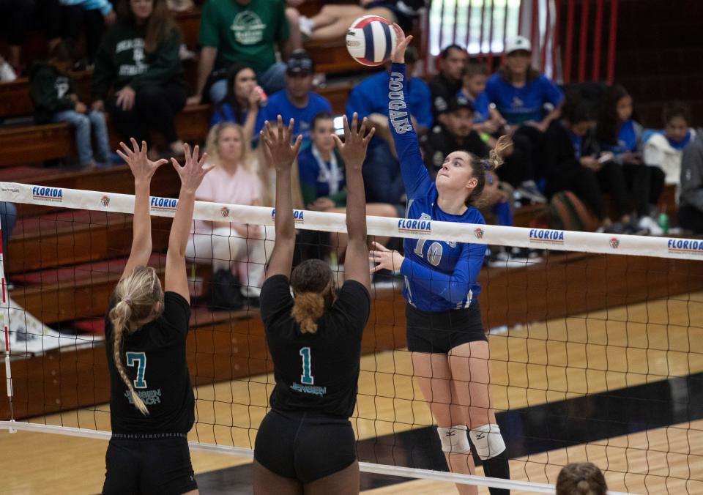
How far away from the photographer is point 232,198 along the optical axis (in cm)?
1781

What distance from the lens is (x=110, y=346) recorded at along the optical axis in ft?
30.2

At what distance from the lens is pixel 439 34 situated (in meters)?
25.7

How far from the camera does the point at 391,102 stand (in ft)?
38.8

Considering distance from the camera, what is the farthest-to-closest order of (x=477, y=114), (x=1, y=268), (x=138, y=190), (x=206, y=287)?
(x=477, y=114), (x=206, y=287), (x=1, y=268), (x=138, y=190)

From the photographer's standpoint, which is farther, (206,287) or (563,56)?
(563,56)

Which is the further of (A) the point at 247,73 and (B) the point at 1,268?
(A) the point at 247,73

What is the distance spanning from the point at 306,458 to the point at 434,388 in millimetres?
3302

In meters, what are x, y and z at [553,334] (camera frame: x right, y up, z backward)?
(1.93, -0.83, -20.11)

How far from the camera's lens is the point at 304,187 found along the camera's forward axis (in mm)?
18902

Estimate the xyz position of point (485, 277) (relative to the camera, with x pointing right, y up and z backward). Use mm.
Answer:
(1278, -284, -20082)

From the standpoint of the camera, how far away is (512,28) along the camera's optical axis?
98.4ft

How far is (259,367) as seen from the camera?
59.7 ft

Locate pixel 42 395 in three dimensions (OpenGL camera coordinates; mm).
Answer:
(-2423, -1161, -16448)

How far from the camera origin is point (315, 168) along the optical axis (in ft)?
61.8

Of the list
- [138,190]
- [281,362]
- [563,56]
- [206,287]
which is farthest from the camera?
[563,56]

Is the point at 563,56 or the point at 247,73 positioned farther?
the point at 563,56

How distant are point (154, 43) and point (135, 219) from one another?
962cm

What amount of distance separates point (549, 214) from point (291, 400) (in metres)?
12.8

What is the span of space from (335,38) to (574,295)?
184 inches

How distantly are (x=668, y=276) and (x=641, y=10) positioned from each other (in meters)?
7.59

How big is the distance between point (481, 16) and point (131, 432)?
57.9 feet

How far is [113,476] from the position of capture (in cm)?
895
